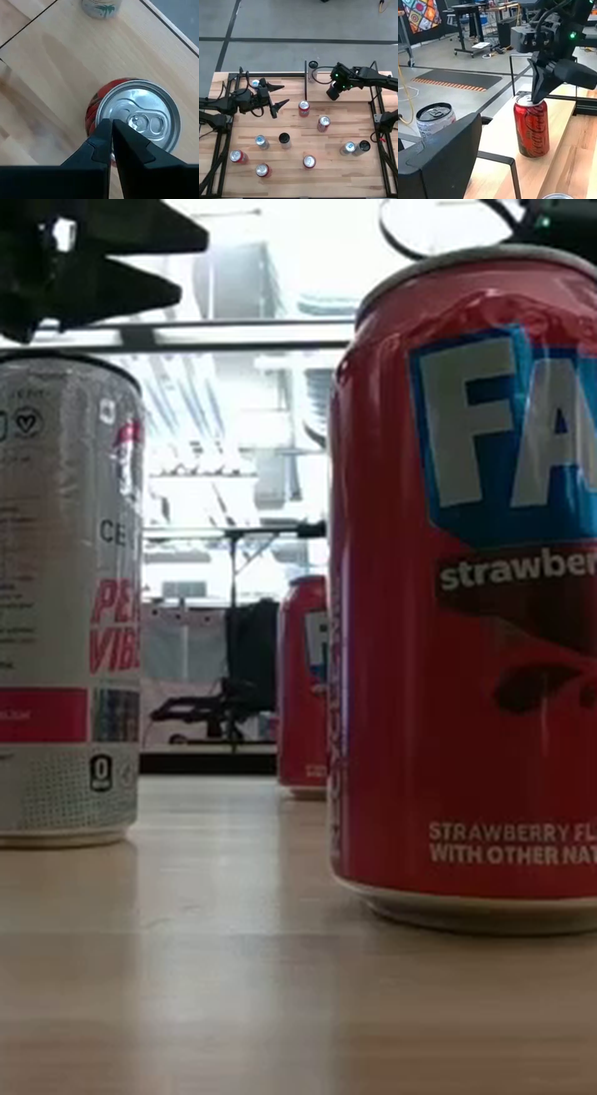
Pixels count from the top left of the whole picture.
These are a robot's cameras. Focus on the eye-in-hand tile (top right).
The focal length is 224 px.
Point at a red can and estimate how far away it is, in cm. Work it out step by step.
Pixel: (531, 125)
Edges: (529, 93), (533, 157)
Span in the image = √((533 − 529)² + (157 − 93)²) = 64 px
True span ≈ 12.7 cm
Depth = focal length × true span ÷ span in the image = 224 × 12.7 ÷ 64 = 44.4 cm
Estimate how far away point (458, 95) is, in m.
2.87
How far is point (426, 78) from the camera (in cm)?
351.5
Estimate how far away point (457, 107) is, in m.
2.61
